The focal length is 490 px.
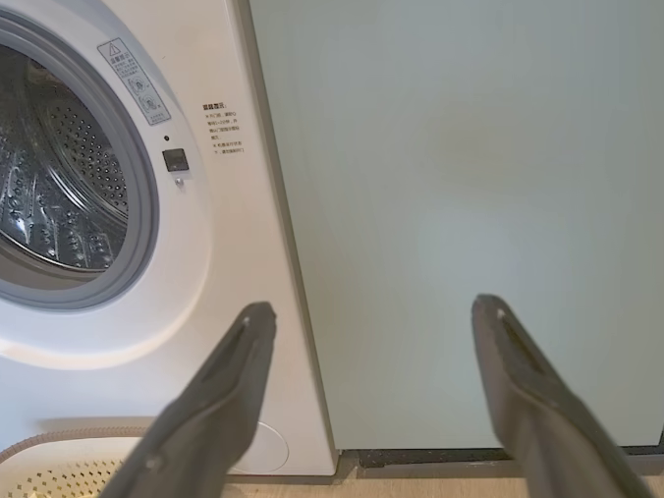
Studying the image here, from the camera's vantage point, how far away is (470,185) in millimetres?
447

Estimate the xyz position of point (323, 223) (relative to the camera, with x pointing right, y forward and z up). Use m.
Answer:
(-0.008, 0.487, 0.025)

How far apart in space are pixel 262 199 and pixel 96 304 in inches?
11.07

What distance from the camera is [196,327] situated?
0.575m

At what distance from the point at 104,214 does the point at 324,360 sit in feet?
1.040

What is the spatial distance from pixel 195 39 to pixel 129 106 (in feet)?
0.352

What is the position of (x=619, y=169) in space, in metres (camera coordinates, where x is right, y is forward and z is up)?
(0.264, 0.420, 0.073)

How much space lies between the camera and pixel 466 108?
0.416 m

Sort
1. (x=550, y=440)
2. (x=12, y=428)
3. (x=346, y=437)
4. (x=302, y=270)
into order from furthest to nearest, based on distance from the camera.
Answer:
(x=12, y=428), (x=346, y=437), (x=302, y=270), (x=550, y=440)

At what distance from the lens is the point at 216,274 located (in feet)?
1.752

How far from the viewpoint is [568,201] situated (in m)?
0.440

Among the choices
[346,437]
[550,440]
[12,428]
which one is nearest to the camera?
[550,440]

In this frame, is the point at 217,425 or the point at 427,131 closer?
the point at 217,425

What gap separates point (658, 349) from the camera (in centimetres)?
50.0

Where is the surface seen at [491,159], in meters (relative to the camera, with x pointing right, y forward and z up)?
(0.146, 0.433, 0.082)

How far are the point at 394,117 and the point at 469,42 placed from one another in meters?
0.087

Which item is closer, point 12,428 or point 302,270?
point 302,270

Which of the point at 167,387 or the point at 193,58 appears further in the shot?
the point at 167,387

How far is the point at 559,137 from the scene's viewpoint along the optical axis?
415mm

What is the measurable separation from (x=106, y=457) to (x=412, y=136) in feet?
1.903

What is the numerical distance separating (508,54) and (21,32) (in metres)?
0.441

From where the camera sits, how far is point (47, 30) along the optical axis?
459 millimetres

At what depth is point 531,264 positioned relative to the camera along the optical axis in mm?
475
